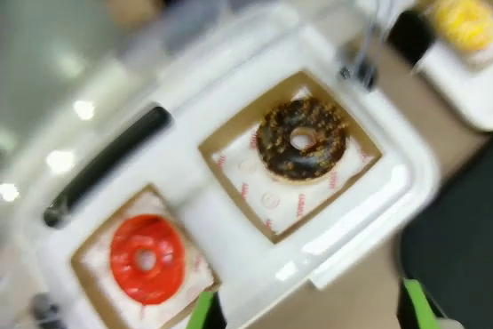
Operator: Find the distance between the shallow brown cardboard holder near (285, 90) and the red-glazed donut near (147, 245). Give it in centimeters.
Robot: 21.7 cm
Operator: Do you know how wide the shallow brown cardboard holder near (285, 90) is? Give it in centimeters.
Robot: 14.9 cm
Operator: Where along the depth axis is the shallow brown cardboard holder near (285, 90), counting from the camera? Give it in centimeters.
Robot: 33.2 cm
